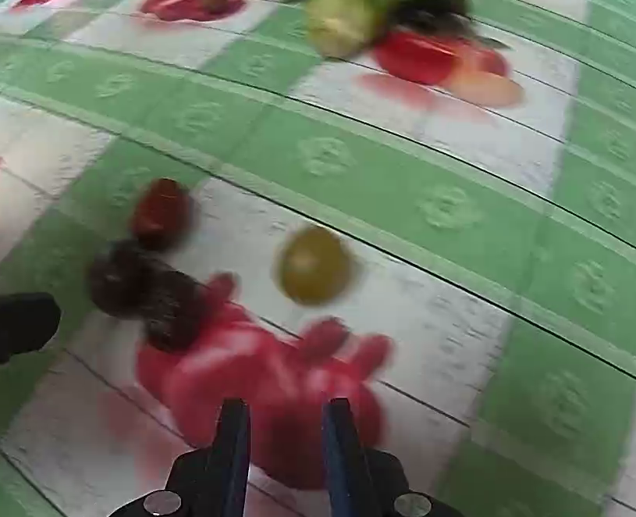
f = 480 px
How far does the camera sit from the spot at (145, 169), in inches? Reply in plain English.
The camera is 8.0 inches from the spot at (145, 169).
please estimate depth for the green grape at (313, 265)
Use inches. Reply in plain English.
About 6.0 inches.
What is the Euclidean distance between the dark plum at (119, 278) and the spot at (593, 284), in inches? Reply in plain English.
Close to 7.0 inches.
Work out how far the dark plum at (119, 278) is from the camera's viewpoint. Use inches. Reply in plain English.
Estimated at 6.0 inches.
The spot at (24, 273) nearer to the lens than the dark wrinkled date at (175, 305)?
no
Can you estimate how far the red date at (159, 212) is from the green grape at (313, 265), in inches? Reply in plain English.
Around 2.4 inches.
